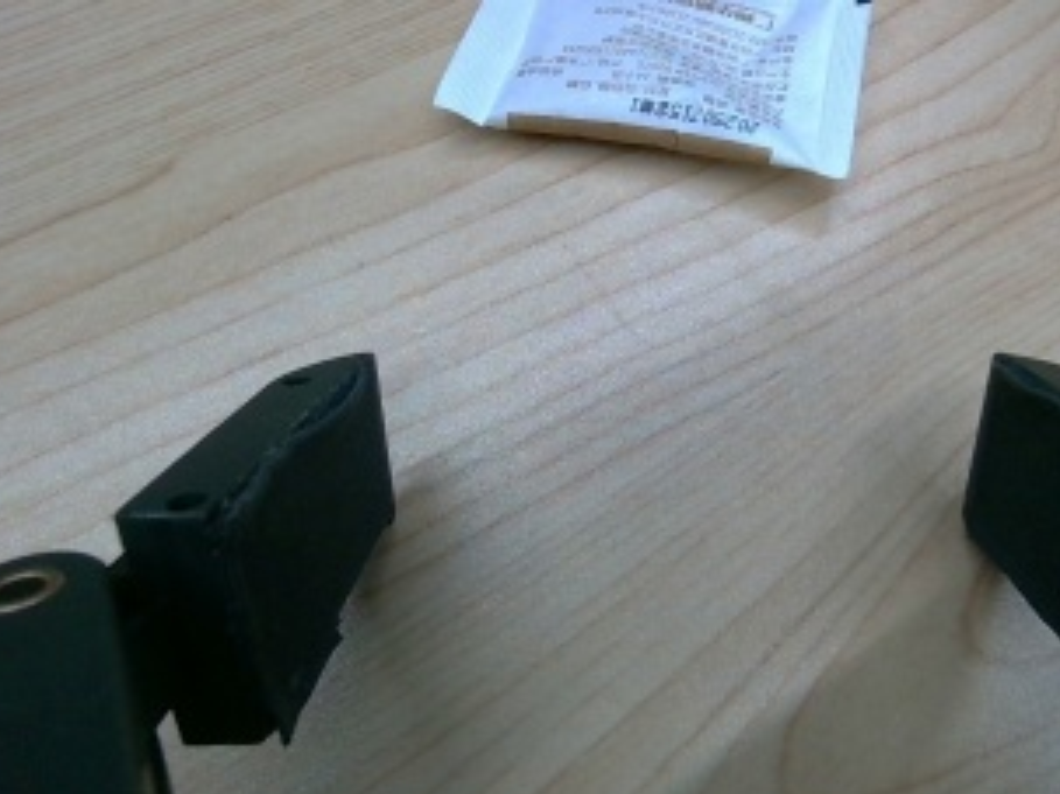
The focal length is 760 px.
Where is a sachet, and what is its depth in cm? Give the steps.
Position in the image: (659, 82)
Opposite edges: (463, 38), (859, 90)
Size in the image = sqrt((859 - 463)^2 + (90 - 38)^2) = 399 px
Real size: about 7.0 cm
Distance from the camera = focal length * real size / size in the image = 760 * 7.0 / 399 = 13.3 cm
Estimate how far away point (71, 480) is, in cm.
10.4
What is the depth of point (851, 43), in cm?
13.5
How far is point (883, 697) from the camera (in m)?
0.094
